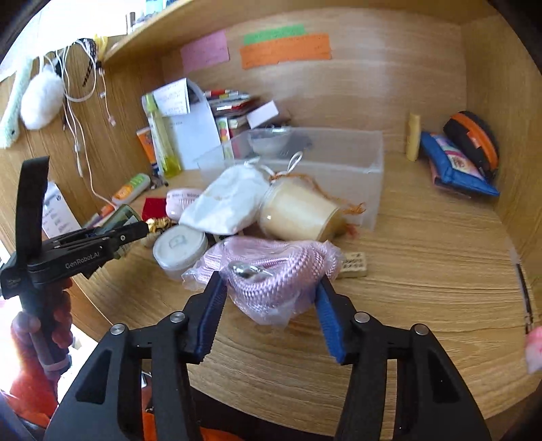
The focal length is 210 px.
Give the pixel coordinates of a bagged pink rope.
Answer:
(271, 268)

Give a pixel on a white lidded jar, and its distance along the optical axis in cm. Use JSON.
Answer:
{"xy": [180, 246], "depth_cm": 21.1}

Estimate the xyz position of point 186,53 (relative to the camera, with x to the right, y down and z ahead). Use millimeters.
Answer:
(-220, -465, 393)

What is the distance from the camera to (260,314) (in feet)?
0.369

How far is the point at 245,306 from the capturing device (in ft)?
0.375

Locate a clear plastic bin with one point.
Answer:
[339, 159]

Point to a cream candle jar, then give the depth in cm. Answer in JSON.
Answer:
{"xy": [298, 210], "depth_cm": 18.6}

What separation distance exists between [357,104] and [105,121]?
581 millimetres

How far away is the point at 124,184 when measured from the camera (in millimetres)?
433

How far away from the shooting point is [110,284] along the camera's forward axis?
8.52 inches

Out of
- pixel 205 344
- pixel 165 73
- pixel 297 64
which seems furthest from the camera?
pixel 165 73

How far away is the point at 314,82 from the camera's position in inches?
14.63

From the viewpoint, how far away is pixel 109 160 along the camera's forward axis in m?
0.377

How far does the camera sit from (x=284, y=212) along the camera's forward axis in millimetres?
190

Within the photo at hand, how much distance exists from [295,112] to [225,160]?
27.3cm

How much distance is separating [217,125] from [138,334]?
0.425 m

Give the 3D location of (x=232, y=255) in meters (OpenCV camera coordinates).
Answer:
(-0.022, 0.019, 0.129)

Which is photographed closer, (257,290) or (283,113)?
(257,290)

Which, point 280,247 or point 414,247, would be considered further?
point 414,247

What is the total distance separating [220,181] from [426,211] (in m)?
0.281

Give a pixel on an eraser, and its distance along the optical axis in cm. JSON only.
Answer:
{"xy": [352, 266], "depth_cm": 17.8}

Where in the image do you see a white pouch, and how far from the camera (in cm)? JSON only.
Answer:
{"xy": [230, 200], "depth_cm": 20.7}

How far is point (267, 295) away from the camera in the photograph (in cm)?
10.6
